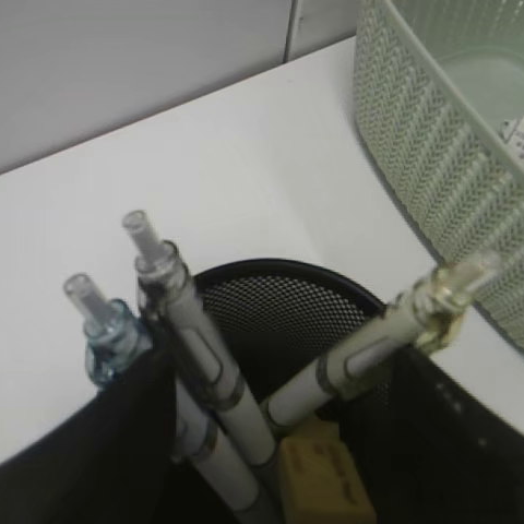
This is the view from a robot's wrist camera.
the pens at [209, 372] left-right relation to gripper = left
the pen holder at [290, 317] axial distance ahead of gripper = 43 millimeters
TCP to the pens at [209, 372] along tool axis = 18 millimeters
